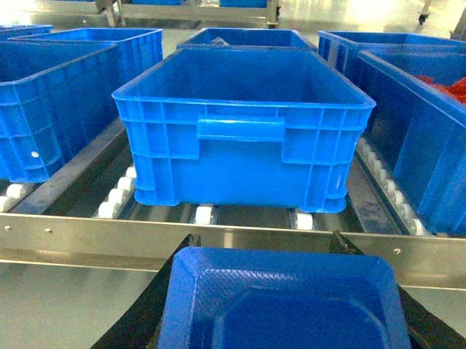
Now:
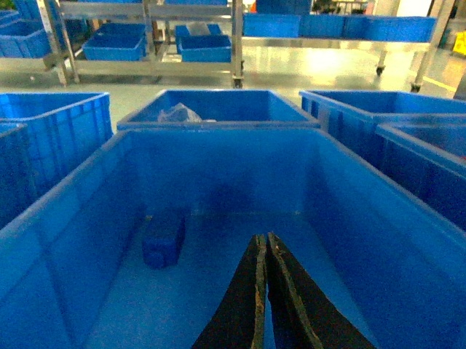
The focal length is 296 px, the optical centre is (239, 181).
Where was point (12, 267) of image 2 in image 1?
[147, 88]
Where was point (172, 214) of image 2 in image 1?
hidden
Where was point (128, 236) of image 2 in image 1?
hidden
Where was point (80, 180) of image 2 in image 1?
[165, 65]
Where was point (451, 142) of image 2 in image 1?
[414, 65]
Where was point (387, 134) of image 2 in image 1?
[363, 57]
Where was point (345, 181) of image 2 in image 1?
[319, 78]
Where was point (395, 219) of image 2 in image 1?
[332, 88]
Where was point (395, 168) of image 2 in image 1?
[364, 80]
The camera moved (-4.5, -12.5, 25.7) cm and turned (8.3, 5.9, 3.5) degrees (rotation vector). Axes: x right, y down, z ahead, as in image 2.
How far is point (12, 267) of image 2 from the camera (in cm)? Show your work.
In image 1: (147, 88)
Lens distortion: small
Corrected for the turn = (147, 88) rotated by (-8.3, -5.9, -3.5) degrees = (112, 137)
Disparity in y = 137 - 267 = -130 px
Pixels from centre = 137 - 181 = -44 px
Depth = (focal length · move down - pixels from centre · move ahead) / disparity = (296 · (-12.5) - (-44) · 25.7) / (-130) = (-3700 - (-1130.8)) / (-130) = -2569.2 / (-130) = 19.8 cm
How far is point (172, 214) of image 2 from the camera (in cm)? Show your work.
In image 1: hidden, so can't triangulate
Depth by eye ≈ 44.1 cm
